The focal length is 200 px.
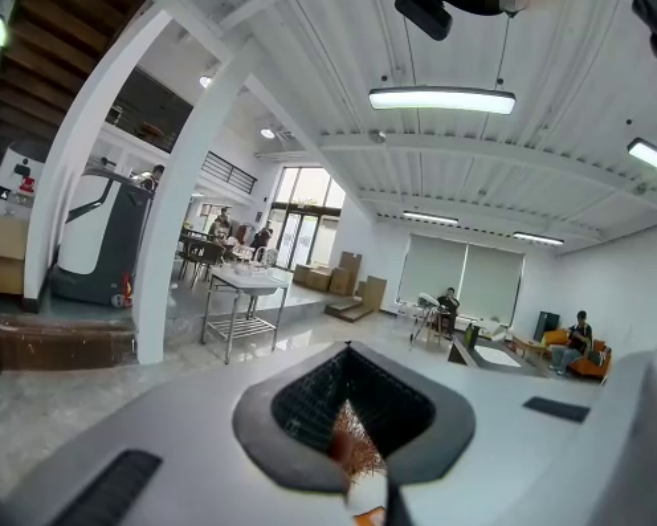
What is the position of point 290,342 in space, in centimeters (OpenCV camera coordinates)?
(-49.5, 103.2, 251.4)

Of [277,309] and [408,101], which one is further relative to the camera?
[277,309]

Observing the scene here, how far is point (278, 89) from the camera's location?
5.396 feet

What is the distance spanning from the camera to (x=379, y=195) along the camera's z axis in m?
4.013

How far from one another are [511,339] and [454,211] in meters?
3.169

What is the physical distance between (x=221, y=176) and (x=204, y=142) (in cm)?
499.7

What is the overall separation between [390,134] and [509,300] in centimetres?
488.6

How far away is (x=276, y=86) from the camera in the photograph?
1.603 meters

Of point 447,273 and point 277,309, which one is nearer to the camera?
point 277,309

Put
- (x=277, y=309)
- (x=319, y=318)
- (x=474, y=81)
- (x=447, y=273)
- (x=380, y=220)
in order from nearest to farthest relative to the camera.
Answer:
(x=474, y=81)
(x=277, y=309)
(x=319, y=318)
(x=447, y=273)
(x=380, y=220)

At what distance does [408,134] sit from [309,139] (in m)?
1.274

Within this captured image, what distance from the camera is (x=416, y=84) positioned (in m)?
1.286

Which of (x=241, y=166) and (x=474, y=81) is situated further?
(x=241, y=166)

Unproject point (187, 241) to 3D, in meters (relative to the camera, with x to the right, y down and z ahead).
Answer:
(-2.107, -0.283, 2.669)

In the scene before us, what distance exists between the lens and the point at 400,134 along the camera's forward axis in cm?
203.8

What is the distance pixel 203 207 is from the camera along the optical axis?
5.844m

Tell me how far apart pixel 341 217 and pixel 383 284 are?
2186 millimetres

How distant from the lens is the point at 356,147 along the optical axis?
2.318 m

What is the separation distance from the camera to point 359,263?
5322 millimetres

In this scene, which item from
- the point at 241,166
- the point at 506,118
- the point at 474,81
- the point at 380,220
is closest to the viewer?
the point at 474,81

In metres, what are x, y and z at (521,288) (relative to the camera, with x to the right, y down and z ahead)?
(4.757, 0.733, 3.700)

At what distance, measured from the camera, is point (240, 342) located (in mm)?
2110

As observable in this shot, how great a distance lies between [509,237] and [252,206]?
7307 millimetres
